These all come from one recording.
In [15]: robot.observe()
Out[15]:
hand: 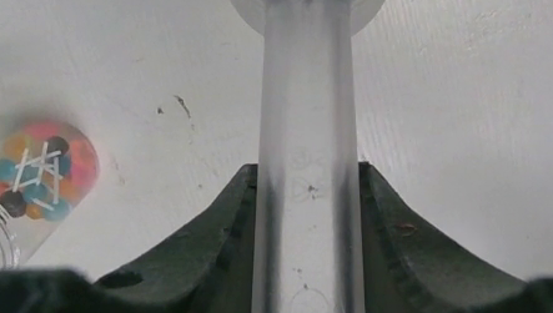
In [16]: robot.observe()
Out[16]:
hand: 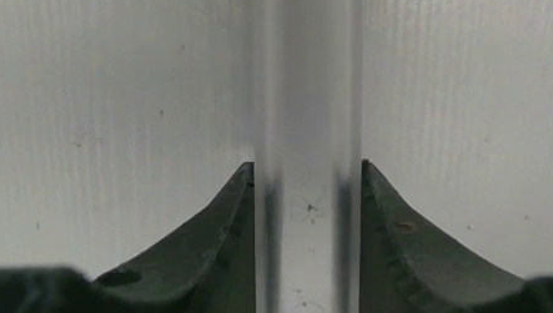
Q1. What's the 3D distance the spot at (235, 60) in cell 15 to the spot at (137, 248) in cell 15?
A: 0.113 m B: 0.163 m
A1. B

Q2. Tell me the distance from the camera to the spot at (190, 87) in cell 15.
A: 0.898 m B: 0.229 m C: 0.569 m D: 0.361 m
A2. D

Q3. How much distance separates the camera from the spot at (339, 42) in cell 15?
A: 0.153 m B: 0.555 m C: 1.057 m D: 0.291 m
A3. A

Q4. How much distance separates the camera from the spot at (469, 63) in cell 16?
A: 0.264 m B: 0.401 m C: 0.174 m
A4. C

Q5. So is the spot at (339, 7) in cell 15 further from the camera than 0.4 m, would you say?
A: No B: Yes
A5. A

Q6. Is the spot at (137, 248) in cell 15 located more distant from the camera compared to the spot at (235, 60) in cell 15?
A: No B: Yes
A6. B

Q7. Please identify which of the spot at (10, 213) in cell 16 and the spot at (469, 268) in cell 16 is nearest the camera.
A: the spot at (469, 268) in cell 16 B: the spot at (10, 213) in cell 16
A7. A

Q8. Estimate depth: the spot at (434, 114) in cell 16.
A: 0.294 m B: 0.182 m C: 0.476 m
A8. B

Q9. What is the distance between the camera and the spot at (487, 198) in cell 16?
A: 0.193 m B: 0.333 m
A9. A

